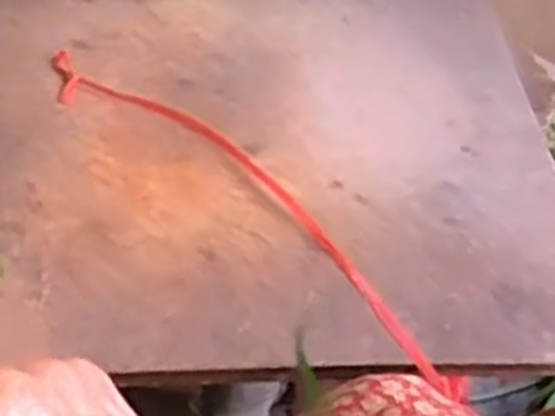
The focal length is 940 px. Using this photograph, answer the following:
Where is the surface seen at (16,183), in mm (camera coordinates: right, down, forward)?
(-153, -14, 549)

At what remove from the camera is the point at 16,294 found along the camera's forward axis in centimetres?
49.9

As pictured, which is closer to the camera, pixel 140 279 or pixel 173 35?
pixel 140 279

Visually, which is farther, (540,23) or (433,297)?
(540,23)

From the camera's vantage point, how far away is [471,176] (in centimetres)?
59.2

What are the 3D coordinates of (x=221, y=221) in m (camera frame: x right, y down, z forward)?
(-0.033, 0.008, 0.546)

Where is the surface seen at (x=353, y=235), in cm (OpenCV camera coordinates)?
(4.4, 1.6, 54.8)

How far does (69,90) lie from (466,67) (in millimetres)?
271

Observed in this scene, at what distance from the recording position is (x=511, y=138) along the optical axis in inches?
24.20

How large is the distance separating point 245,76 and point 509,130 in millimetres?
177

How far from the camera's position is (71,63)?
61.9 centimetres

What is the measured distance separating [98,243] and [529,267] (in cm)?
24.8

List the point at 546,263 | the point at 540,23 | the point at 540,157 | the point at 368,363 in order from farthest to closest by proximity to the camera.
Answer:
the point at 540,23 → the point at 540,157 → the point at 546,263 → the point at 368,363

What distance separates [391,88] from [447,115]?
41mm

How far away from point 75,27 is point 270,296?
262mm

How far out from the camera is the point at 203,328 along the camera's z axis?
49.9cm

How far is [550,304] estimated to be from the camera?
0.534 meters

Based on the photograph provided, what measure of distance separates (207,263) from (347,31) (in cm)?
23.4

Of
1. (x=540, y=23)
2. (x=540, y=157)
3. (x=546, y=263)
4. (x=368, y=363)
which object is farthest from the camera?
(x=540, y=23)

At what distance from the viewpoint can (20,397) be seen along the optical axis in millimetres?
195

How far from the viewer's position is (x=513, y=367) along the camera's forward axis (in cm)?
50.9

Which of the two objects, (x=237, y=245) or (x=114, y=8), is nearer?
(x=237, y=245)

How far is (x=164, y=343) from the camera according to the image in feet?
1.601
